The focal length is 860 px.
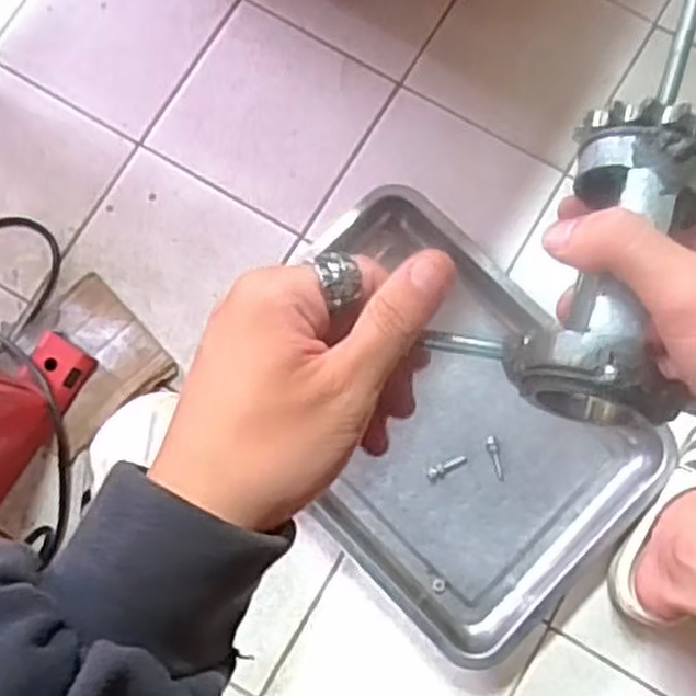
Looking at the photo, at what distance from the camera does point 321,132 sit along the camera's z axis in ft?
3.091

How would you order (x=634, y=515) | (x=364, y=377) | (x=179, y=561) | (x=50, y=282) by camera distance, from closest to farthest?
(x=179, y=561)
(x=364, y=377)
(x=634, y=515)
(x=50, y=282)

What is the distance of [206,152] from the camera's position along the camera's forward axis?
3.115 ft

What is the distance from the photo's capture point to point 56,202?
94.5 centimetres

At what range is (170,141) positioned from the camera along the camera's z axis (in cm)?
95.6

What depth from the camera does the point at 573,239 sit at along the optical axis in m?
0.279

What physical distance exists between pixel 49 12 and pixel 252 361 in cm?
87.7

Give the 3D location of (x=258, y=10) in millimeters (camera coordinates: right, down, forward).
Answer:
(-102, -384, 981)

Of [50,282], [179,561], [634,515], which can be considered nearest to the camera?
[179,561]

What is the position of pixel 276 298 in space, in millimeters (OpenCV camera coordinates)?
(-24, -17, 293)

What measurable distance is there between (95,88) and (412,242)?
0.400 meters

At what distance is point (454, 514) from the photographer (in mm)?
844

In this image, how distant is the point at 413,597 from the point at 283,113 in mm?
531

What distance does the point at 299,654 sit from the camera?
84.0 centimetres

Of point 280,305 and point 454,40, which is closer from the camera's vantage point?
point 280,305

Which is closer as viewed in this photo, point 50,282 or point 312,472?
point 312,472

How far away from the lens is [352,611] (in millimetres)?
839

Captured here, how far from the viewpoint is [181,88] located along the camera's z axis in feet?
3.176

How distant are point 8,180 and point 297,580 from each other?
53.2 centimetres

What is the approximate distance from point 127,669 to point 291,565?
62.1 centimetres

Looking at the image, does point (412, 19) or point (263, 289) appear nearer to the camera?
point (263, 289)

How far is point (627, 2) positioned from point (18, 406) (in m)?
0.791

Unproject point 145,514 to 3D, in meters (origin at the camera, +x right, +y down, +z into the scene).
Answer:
(-0.062, 0.051, 0.268)
